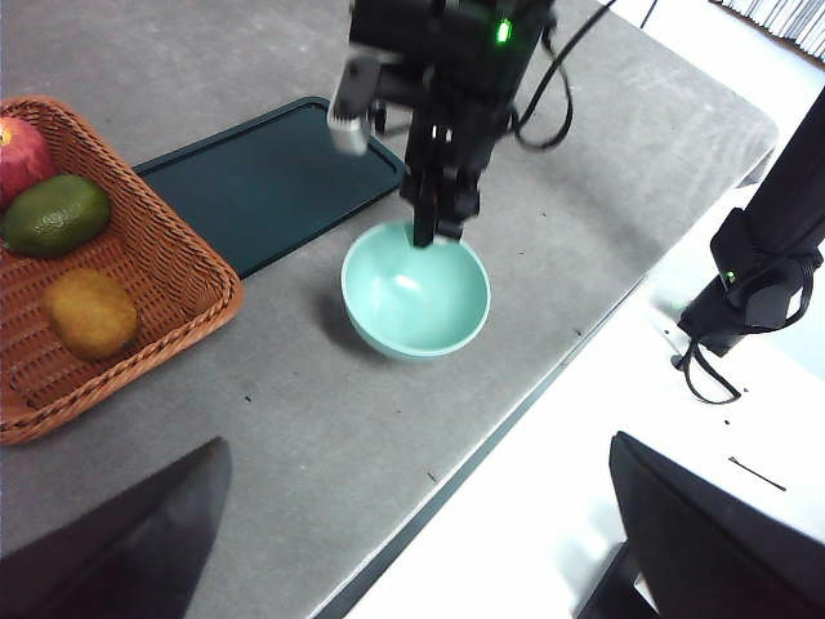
depth of the bowl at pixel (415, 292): 53.0 centimetres.
the wicker basket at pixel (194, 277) side relative to gripper (left/right): Left.
remaining stroke from fingertips to the wicker basket: 34.4 centimetres.
TCP approach distance the orange-brown fruit: 28.6 centimetres.
the orange-brown fruit horizontal offset from tool tip: Left 23.8 centimetres.
